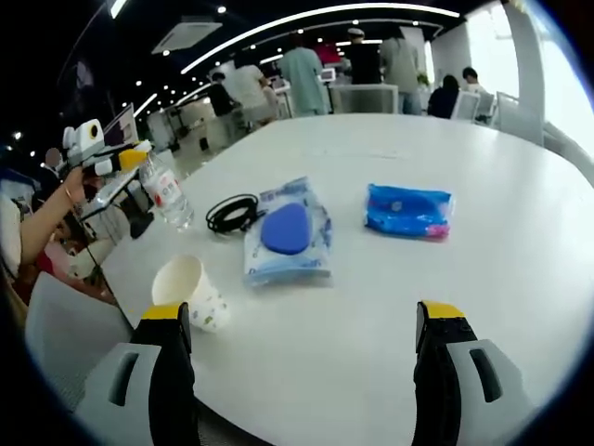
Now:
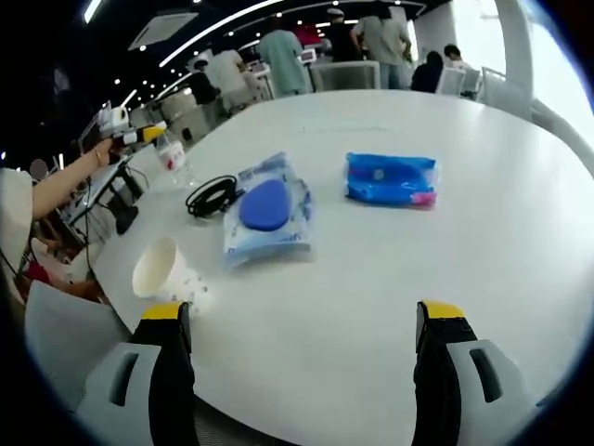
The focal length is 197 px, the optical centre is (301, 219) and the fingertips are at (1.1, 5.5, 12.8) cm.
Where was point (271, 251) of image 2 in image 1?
[293, 275]
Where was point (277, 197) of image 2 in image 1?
[299, 221]
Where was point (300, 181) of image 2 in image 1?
[321, 207]
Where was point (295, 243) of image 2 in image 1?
[316, 270]
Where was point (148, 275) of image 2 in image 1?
[171, 289]
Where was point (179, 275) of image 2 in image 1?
[202, 292]
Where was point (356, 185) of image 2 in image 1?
[375, 215]
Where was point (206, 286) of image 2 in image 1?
[225, 303]
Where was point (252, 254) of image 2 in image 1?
[274, 277]
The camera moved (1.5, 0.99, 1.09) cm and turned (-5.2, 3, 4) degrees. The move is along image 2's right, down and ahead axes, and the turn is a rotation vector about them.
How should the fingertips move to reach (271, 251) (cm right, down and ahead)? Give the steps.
In image 1: (293, 275)
Lens distortion: small
With the camera's turn undone = (293, 275) rotated by (5.2, -3, -4) degrees = (286, 257)
Disparity in x = 286 - 271 = 15 px
Pixels from centre = 286 - 301 = -15 px
Depth = (focal length · move right - pixels from centre · move ahead) / disparity = (197 · 1.5 - (-15) · 1.09) / 15 = (295.5 - (-16.35)) / 15 = 311.85 / 15 = 20.8 cm
Right of the camera = (x - centre x) · depth / focal length = (271 - 301) · 20.8 / 197 = -3.2 cm
Down from the camera = (y - centre y) · depth / focal length = (251 - 219) · 20.8 / 197 = 3.4 cm
From the fingertips = (right, down, depth) - fingertips = (-3.2, 3.4, 20.8) - (1.1, 5.5, 12.8) = (-4.3, -2.1, 8.0) cm
If I closed now, would that point be between the fingertips? no
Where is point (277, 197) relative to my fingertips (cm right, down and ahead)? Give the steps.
In image 1: (299, 221)
Lens distortion: small
With the camera's turn undone = (299, 221) rotated by (5.2, -3, -4) degrees = (288, 204)
Disparity in x = 288 - 277 = 11 px
Pixels from centre = 288 - 301 = -13 px
Depth = (focal length · move right - pixels from centre · move ahead) / disparity = (197 · 1.5 - (-13) · 1.09) / 11 = (295.5 - (-14.17)) / 11 = 309.67 / 11 = 28.2 cm
Right of the camera = (x - centre x) · depth / focal length = (277 - 301) · 28.2 / 197 = -3.4 cm
Down from the camera = (y - centre y) · depth / focal length = (197 - 219) · 28.2 / 197 = -3.1 cm
From the fingertips = (right, down, depth) - fingertips = (-3.4, -3.1, 28.2) - (1.1, 5.5, 12.8) = (-4.5, -8.6, 15.4) cm
If I closed now, would that point be between the fingertips? no
